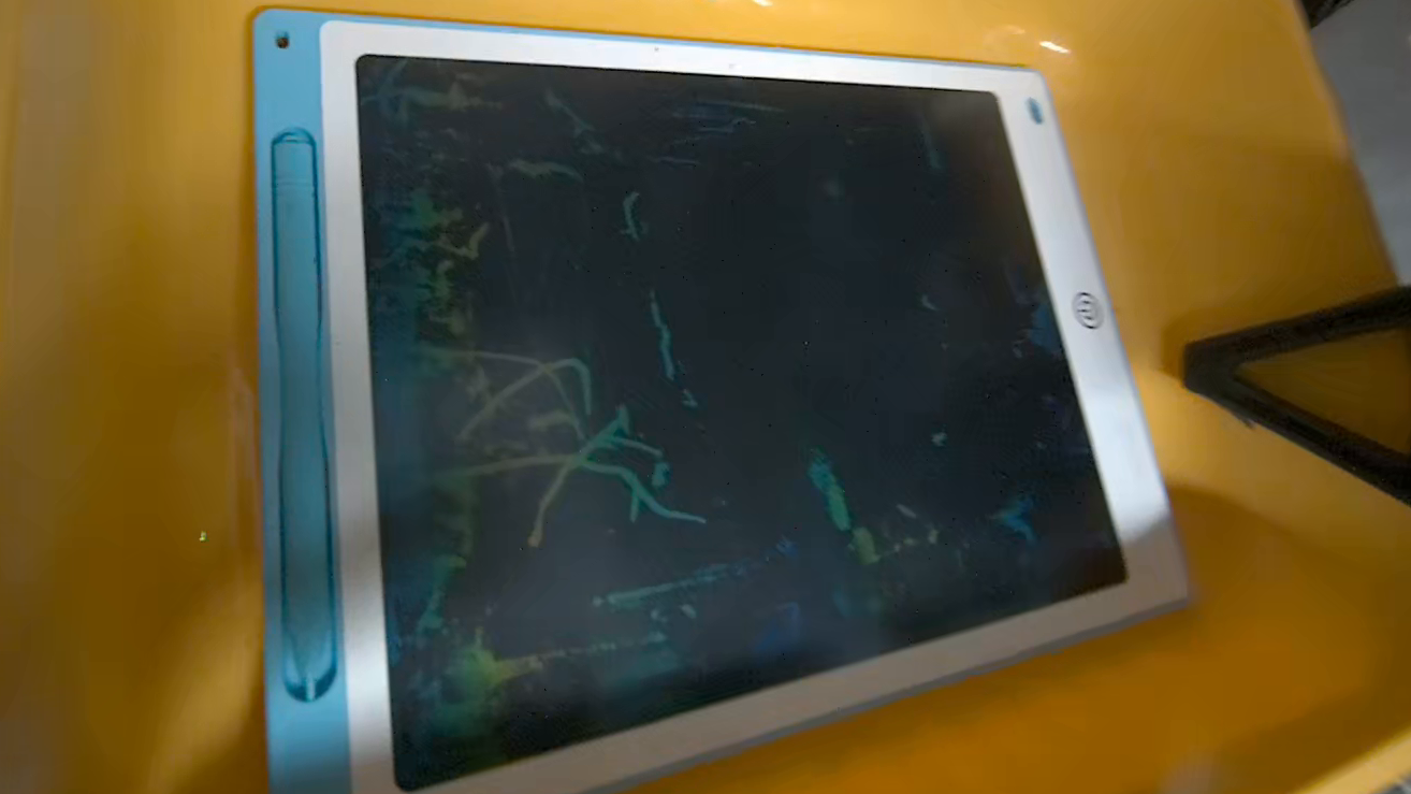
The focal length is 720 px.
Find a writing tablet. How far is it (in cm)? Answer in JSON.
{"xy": [723, 402], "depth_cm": 20.7}
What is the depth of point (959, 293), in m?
0.251
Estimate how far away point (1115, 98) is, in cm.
29.4
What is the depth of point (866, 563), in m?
0.213
